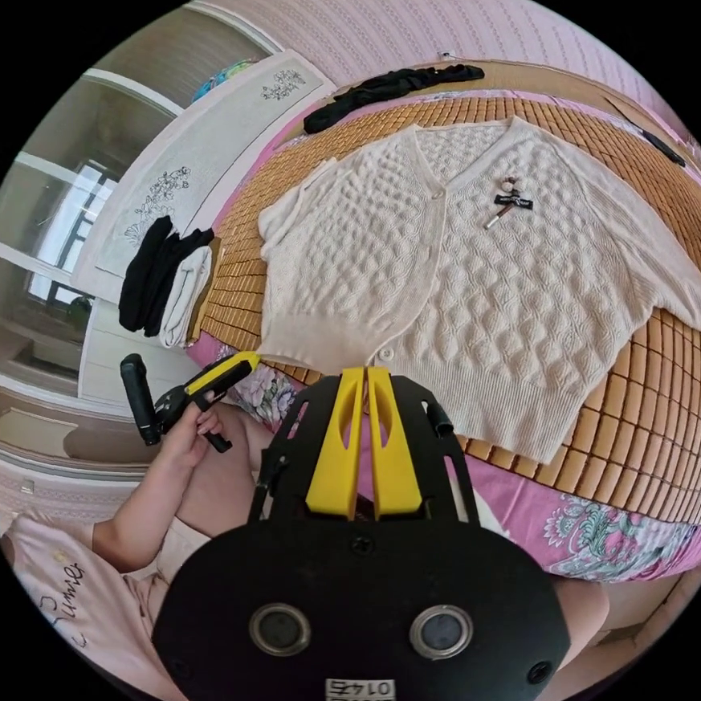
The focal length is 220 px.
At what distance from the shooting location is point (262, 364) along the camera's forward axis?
0.331m

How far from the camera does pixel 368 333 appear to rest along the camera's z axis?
0.233 metres

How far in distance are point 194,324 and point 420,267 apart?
567mm

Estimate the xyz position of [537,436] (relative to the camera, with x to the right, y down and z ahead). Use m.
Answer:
(0.145, 0.064, 0.127)

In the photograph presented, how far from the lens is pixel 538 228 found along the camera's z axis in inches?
6.56

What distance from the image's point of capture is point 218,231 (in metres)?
0.687

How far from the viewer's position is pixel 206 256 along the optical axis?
19.58 inches

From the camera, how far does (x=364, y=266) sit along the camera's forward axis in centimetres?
25.9

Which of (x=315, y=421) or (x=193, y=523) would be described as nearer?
(x=315, y=421)

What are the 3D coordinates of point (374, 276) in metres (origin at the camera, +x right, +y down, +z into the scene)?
(0.026, -0.084, 0.247)

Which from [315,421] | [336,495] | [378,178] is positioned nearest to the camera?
[336,495]

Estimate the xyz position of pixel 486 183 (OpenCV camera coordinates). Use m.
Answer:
(0.168, -0.219, 0.211)

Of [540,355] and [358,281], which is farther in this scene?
[358,281]

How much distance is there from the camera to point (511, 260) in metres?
0.177

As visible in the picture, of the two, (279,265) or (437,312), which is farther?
(279,265)

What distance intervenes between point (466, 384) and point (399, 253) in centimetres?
16.0

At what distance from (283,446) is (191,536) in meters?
0.307

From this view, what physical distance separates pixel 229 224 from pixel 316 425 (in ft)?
2.707

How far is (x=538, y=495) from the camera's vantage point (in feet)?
0.394

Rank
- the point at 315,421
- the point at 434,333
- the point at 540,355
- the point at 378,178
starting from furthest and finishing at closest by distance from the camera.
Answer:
the point at 378,178, the point at 434,333, the point at 540,355, the point at 315,421

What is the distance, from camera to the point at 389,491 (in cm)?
5.7

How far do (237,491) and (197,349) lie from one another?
40.7 cm

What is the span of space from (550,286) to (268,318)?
1.107 ft
